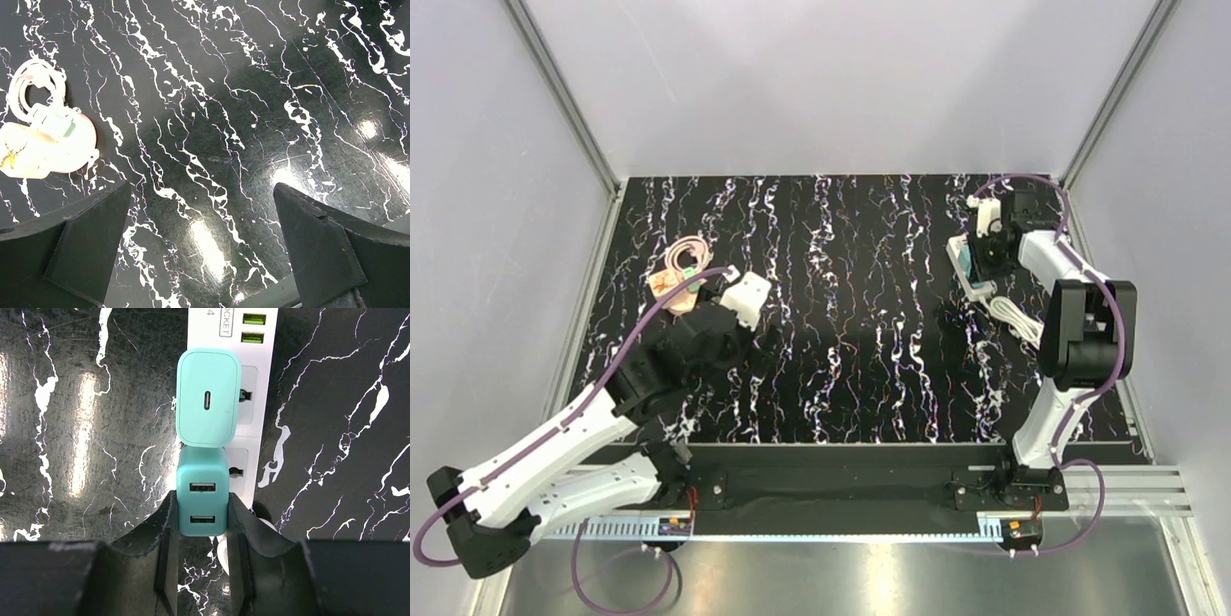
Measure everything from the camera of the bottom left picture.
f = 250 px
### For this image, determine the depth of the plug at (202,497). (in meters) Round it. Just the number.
0.12

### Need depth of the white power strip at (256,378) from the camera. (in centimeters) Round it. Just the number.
14

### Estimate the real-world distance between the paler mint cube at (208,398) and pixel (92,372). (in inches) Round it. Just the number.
4

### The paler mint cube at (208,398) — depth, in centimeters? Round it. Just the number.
11

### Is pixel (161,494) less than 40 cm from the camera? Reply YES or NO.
YES.

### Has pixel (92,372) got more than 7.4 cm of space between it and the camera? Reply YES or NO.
YES.

